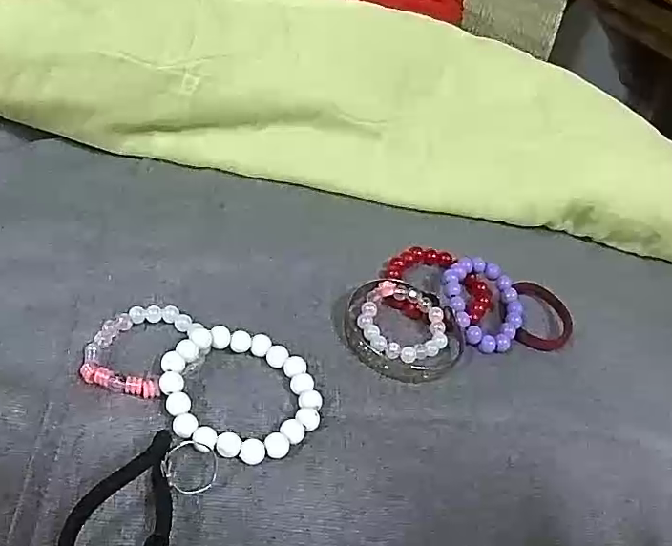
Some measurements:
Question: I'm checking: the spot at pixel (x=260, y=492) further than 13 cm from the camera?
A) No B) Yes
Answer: B

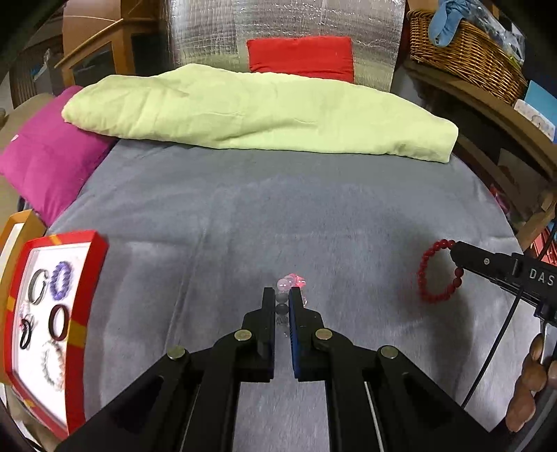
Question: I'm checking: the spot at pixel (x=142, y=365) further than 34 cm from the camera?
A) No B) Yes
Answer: A

